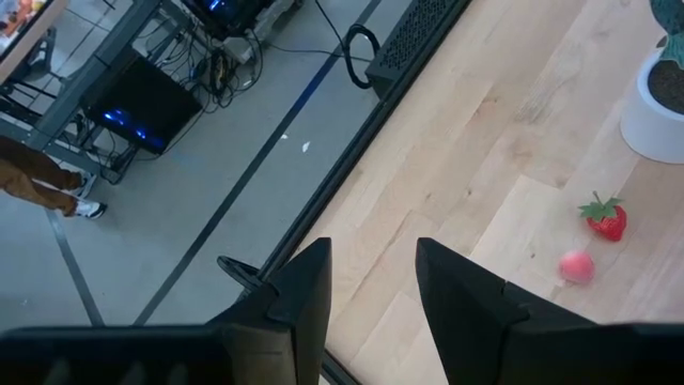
Estimate the real-world distance between the spot at pixel (596, 182) and the spot at pixel (90, 75). [meters] Digits only. 2.43
The spot at pixel (603, 317) is how far from the spot at pixel (259, 80)? [meters] Digits only. 2.10
From the camera's viewpoint, is the spot at pixel (124, 232) closer in than the spot at pixel (211, 233)? Nope
The spot at pixel (259, 80) and the spot at pixel (596, 182): which of them is farther from the lens? spot at pixel (259, 80)
